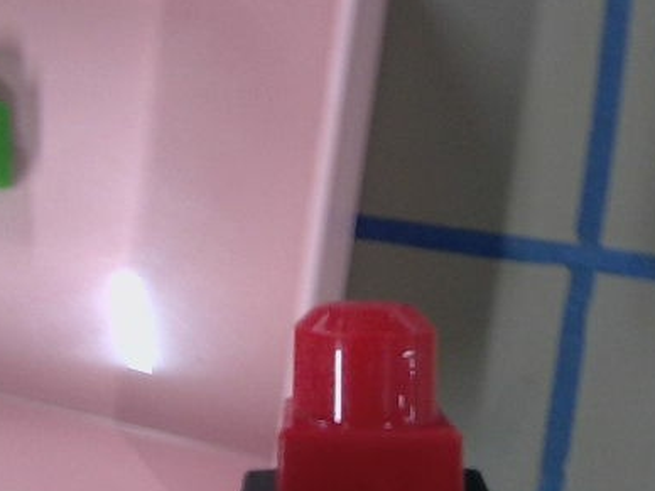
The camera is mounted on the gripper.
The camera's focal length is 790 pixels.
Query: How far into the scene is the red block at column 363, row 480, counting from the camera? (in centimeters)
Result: 13.5cm
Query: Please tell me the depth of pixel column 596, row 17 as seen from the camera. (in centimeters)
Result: 30.5cm
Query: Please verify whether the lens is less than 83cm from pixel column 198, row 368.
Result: yep
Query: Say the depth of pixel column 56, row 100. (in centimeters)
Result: 34.7cm
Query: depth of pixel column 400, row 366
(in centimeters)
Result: 14.1cm
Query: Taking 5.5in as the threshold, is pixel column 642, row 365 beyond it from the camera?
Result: yep
